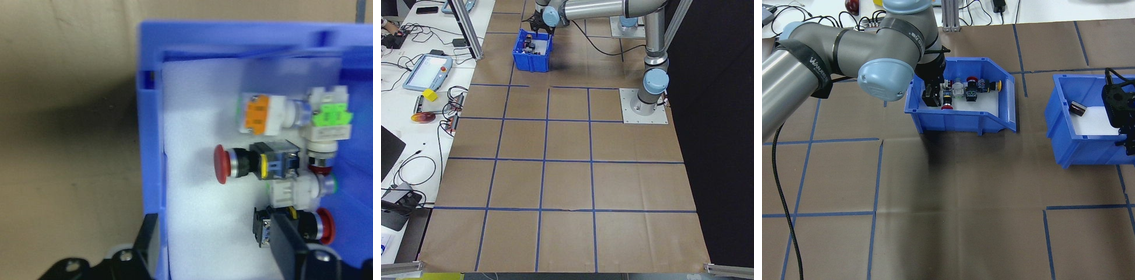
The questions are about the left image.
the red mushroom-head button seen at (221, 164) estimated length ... 3.7cm.
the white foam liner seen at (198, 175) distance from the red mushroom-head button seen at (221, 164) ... 5.3cm.
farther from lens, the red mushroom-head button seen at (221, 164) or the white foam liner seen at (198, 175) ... The white foam liner.
